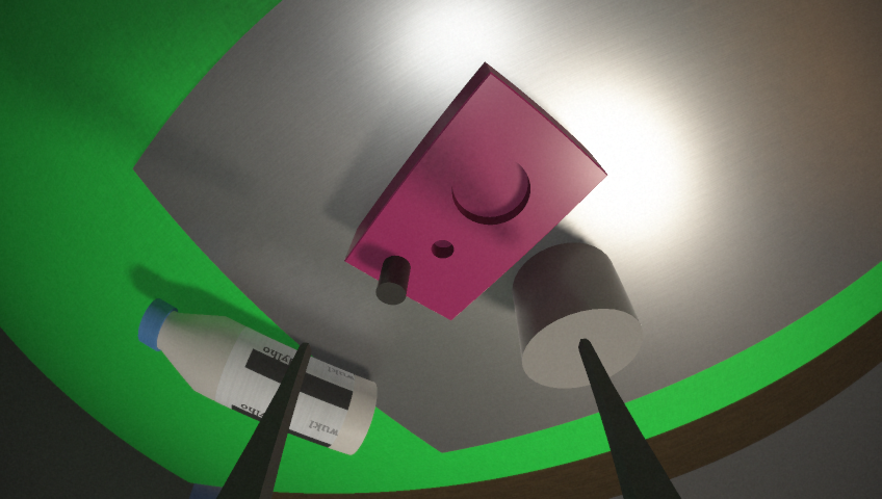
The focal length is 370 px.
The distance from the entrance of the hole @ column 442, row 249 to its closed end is 0.7 centimetres.
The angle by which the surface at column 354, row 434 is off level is 38 deg.
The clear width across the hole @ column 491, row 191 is 2.6 centimetres.
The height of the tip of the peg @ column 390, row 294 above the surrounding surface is 1.5 centimetres.
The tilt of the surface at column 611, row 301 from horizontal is 90 deg.
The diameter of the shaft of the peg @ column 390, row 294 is 1.1 centimetres.
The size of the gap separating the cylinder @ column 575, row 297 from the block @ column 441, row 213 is 1.8 centimetres.
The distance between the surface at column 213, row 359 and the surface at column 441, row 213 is 14.7 centimetres.
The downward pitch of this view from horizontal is 54 deg.
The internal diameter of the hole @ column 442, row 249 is 0.8 centimetres.
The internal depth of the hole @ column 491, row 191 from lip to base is 0.5 centimetres.
